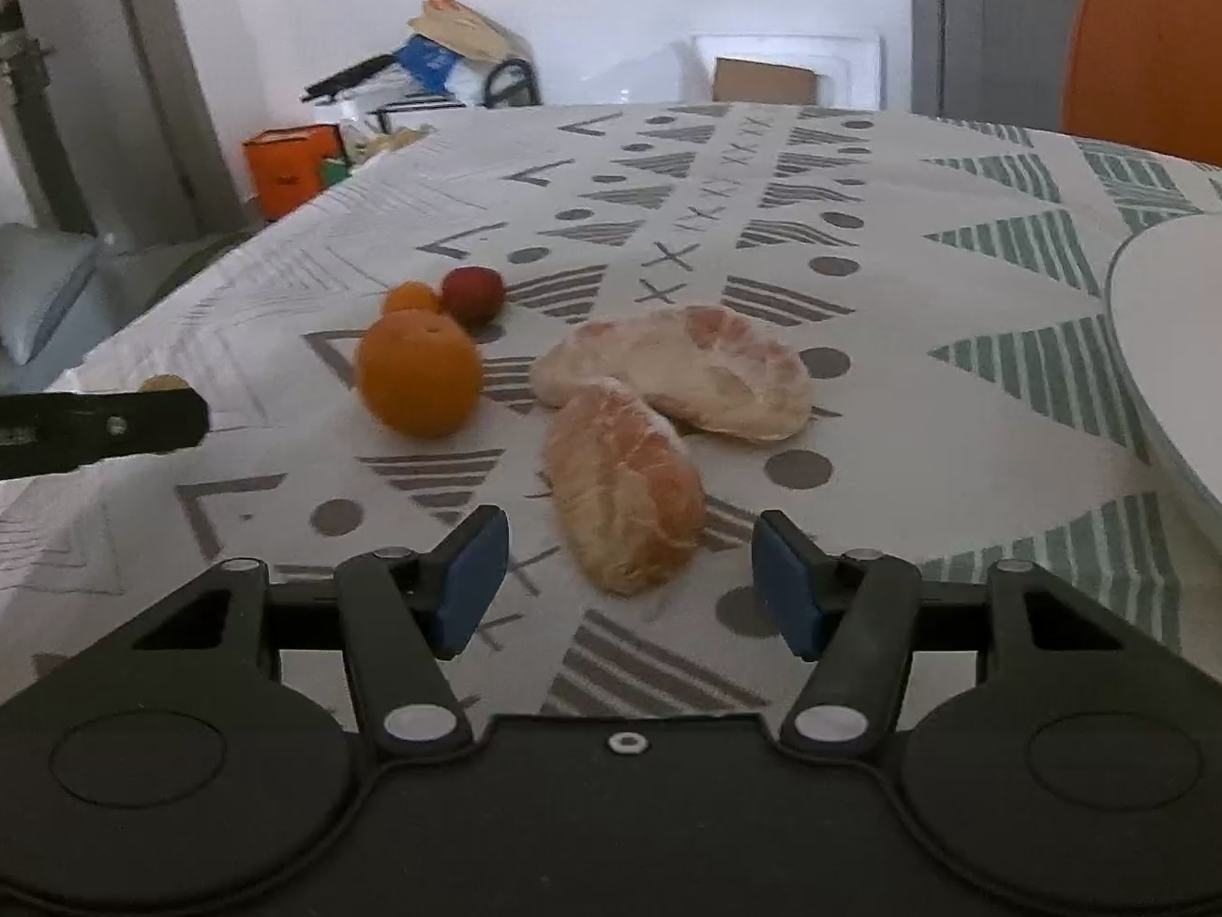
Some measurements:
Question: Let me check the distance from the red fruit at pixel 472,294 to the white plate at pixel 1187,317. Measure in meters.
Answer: 0.258 meters

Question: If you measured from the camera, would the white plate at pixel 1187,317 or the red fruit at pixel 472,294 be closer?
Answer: The white plate

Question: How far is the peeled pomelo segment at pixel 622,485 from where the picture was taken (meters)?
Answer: 0.162 meters

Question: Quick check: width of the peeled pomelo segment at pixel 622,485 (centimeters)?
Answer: 3.8 centimeters

